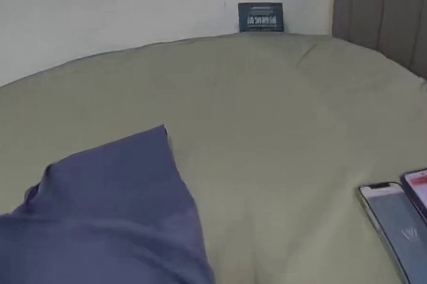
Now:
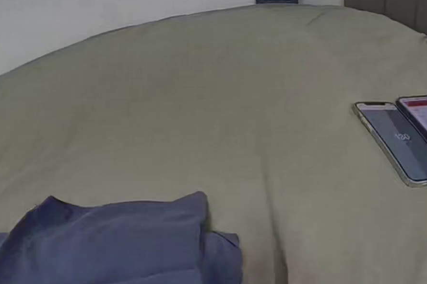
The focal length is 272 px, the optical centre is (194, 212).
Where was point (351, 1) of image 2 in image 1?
[341, 31]
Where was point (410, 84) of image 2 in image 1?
[412, 145]
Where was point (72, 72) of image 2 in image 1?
[41, 112]
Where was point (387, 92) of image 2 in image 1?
[391, 164]
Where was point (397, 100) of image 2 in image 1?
[403, 177]
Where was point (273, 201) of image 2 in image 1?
out of view
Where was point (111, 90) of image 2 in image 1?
[81, 149]
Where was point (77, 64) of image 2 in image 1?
[48, 102]
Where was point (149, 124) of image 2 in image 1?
hidden
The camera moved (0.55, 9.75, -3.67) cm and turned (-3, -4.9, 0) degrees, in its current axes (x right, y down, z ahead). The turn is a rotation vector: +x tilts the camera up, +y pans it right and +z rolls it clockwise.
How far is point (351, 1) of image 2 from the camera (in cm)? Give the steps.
Match in image 1: (341, 31)
Lens distortion: too large to triangulate
Depth by eye ≈ 68.6 cm
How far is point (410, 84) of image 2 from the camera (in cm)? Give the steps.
Match in image 1: (412, 145)
Lens distortion: too large to triangulate
Depth by eye ≈ 31.1 cm
